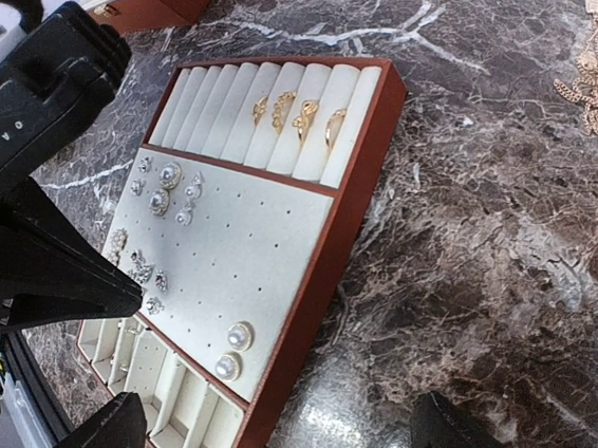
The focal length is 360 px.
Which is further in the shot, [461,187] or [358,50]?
[358,50]

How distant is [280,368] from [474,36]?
169mm

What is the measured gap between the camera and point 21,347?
335 millimetres

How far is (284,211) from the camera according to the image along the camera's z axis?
14.5 cm

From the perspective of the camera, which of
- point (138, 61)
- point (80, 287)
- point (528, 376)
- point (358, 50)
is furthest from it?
point (138, 61)

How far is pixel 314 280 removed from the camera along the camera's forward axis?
134mm

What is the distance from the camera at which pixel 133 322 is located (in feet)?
0.62

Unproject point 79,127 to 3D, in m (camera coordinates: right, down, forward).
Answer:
(-0.047, -0.021, 0.066)

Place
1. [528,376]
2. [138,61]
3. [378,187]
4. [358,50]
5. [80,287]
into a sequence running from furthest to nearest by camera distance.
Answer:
1. [138,61]
2. [358,50]
3. [378,187]
4. [80,287]
5. [528,376]

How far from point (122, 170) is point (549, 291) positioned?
0.963ft

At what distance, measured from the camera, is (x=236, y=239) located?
0.15 metres

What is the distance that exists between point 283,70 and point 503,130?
0.10 meters

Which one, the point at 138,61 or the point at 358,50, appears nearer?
the point at 358,50

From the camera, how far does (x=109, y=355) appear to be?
0.21 m

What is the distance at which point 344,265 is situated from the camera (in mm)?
150

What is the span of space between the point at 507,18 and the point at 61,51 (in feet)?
0.58

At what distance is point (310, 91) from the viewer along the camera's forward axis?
155 mm

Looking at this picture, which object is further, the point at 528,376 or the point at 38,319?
the point at 38,319

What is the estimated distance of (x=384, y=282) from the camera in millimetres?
140

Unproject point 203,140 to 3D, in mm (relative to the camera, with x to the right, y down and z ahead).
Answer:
(-51, -45, 186)

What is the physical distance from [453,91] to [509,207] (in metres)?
0.06

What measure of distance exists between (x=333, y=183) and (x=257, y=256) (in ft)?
0.14

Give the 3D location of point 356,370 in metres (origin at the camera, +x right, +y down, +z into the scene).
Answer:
(0.024, 0.058, 0.136)
